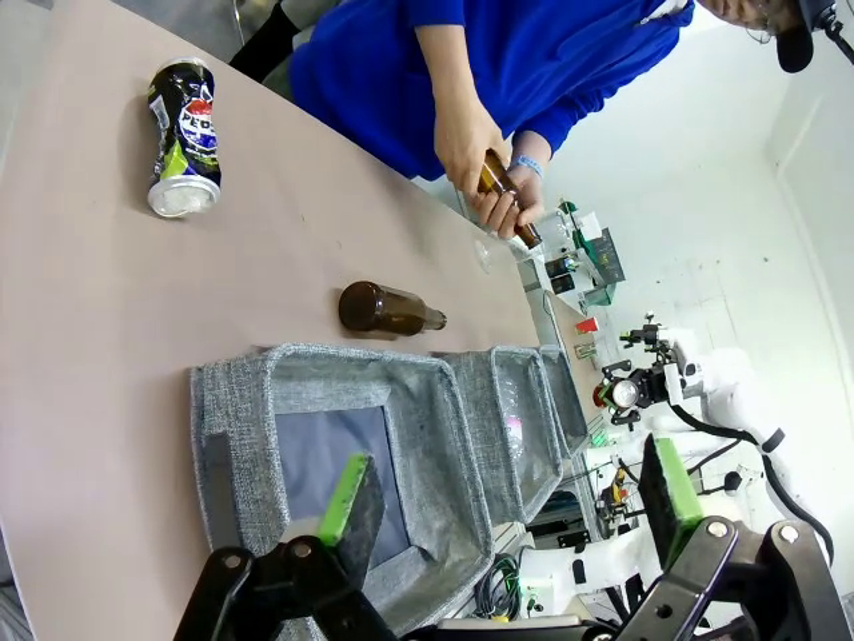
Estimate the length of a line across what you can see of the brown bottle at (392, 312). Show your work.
Actual span ≈ 4.8 cm
Endpoints: (391, 332), (394, 288)
Span in the image = √((394 − 391)² + (332 − 288)²) = 44 px
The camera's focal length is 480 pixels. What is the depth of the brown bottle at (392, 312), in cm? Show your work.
Distance = focal length × actual span ÷ span in the image = 480 × 4.8 ÷ 44 = 52.4 cm
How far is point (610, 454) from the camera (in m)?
2.035
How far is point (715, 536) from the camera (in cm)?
8.3
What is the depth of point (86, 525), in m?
0.214
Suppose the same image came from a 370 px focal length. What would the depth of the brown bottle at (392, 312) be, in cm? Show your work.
Distance = focal length × actual span ÷ span in the image = 370 × 4.8 ÷ 44 = 40.4 cm
